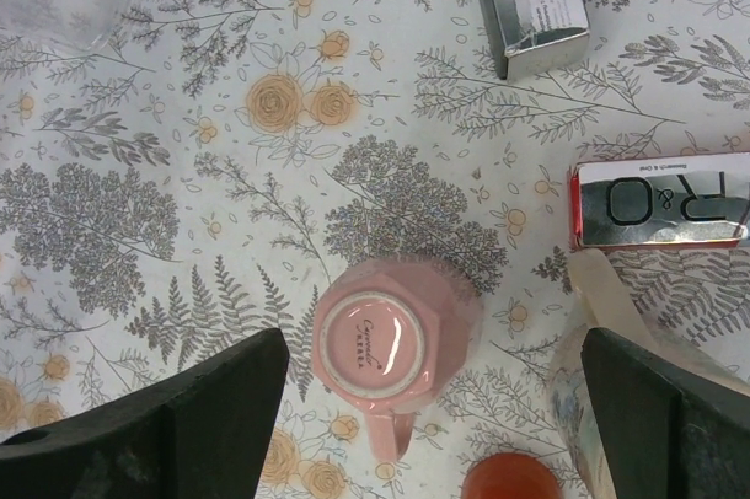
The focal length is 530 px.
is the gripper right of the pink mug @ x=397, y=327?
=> yep
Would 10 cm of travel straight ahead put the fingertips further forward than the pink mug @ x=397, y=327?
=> yep
